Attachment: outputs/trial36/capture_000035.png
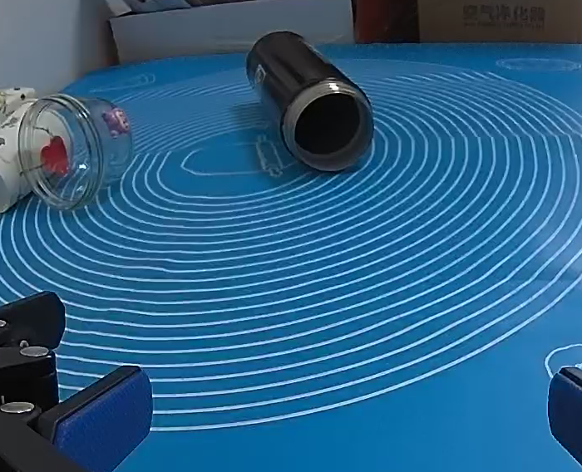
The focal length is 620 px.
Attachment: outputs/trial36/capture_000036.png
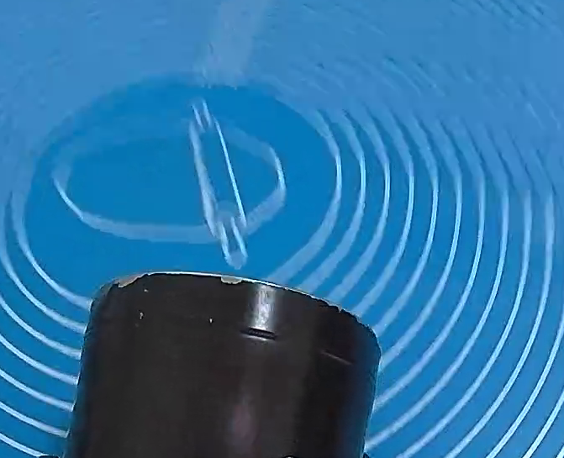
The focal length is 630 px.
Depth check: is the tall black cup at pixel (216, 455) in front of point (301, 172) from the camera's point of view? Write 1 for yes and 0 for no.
1
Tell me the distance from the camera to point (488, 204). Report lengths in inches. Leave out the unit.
9.9
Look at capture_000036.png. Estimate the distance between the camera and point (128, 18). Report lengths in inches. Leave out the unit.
13.1
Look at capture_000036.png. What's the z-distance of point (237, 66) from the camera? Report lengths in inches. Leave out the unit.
11.9
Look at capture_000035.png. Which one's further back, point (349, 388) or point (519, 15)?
point (519, 15)
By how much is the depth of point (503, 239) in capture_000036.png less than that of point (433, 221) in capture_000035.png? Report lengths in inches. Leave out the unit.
4.2
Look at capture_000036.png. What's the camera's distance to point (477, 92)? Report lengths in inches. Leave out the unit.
11.5
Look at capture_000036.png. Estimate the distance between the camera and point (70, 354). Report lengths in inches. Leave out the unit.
8.4
